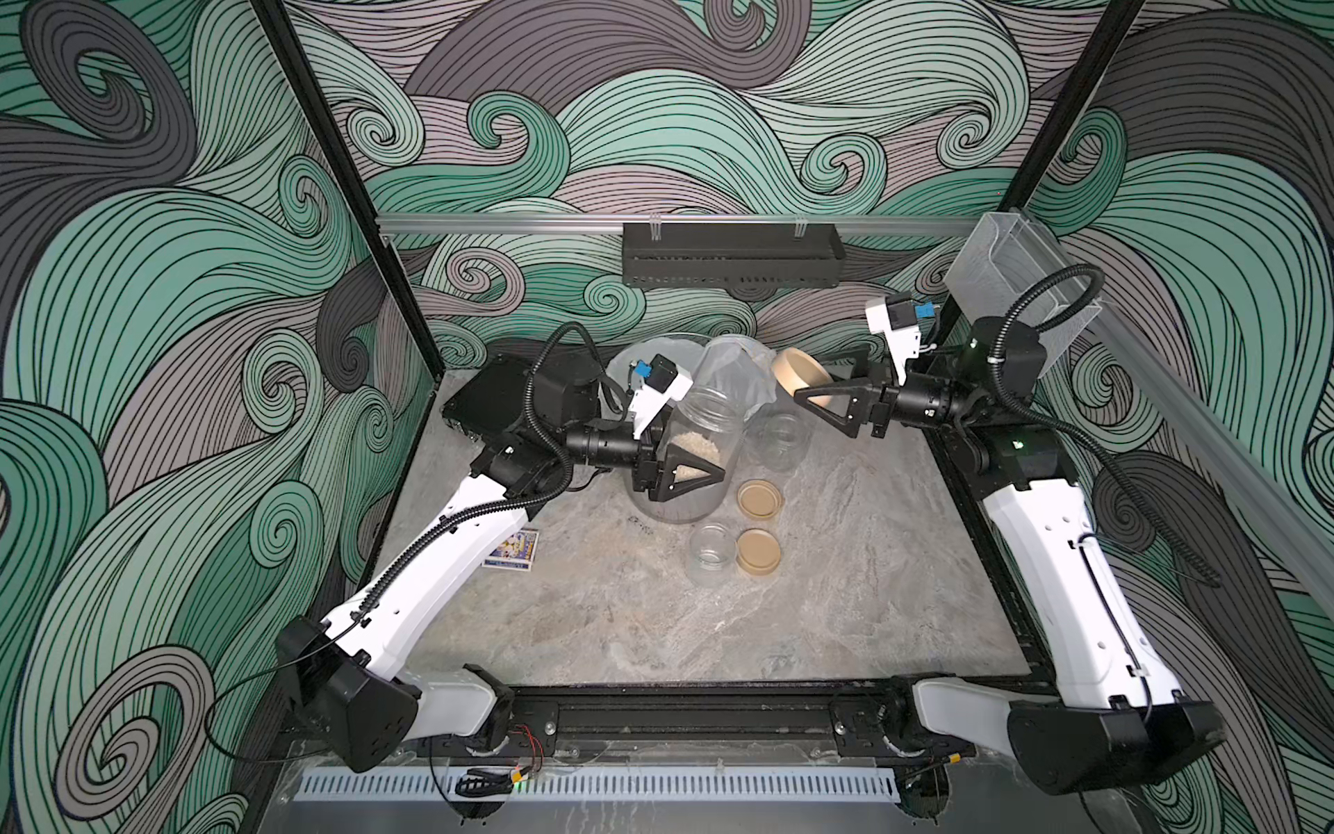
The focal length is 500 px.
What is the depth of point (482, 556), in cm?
48.1
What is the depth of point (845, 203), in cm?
96.0
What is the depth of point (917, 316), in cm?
51.7
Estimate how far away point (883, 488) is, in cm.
102.8
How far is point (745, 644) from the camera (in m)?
0.83
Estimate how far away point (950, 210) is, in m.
0.97
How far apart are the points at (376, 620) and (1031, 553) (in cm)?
56.0
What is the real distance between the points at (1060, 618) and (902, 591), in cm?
50.2
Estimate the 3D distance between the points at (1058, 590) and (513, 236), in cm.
100.0
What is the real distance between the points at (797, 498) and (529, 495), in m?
0.66
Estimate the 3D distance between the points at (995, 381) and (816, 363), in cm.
19.2
